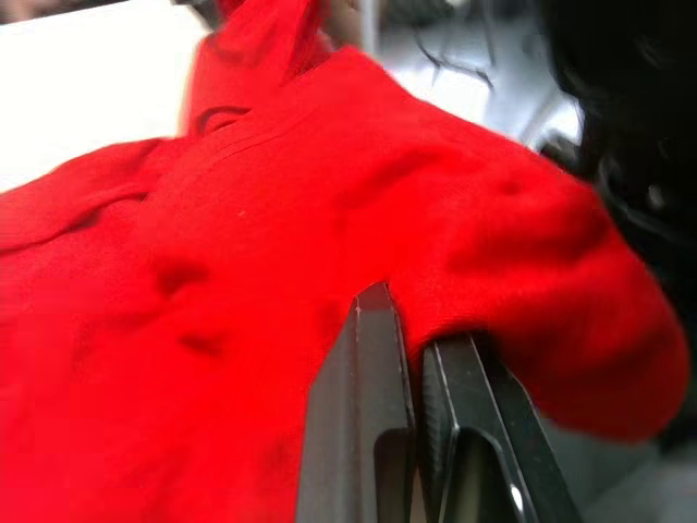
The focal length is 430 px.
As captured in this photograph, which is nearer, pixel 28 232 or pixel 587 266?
pixel 587 266

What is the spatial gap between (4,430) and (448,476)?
156mm

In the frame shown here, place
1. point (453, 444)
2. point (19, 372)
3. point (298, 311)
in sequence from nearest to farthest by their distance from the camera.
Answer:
1. point (453, 444)
2. point (298, 311)
3. point (19, 372)

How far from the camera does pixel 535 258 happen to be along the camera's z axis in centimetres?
8.3

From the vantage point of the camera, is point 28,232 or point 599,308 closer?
point 599,308

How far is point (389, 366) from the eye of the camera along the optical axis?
65mm

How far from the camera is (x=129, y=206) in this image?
0.214 meters

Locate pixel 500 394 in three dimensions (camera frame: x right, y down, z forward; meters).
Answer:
(0.023, 0.020, 0.064)

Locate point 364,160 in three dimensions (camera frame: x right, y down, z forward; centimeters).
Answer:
(0.4, -2.8, 12.2)

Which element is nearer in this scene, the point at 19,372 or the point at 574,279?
the point at 574,279

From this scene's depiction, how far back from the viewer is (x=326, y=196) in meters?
0.123

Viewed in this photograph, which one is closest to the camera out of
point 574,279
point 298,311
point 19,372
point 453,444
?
point 453,444

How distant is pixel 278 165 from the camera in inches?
5.49

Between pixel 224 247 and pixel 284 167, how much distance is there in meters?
0.033

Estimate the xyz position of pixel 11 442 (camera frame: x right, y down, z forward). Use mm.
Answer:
(-112, 61, 140)

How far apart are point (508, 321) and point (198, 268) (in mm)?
95

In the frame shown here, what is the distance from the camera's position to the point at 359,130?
5.28 inches

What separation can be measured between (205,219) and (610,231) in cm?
11.2

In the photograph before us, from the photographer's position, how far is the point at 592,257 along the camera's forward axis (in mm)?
89

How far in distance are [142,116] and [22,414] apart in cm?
22.8

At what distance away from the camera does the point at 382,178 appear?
117 millimetres

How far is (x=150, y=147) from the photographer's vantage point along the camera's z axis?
0.244 metres

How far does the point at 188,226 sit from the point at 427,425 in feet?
0.337
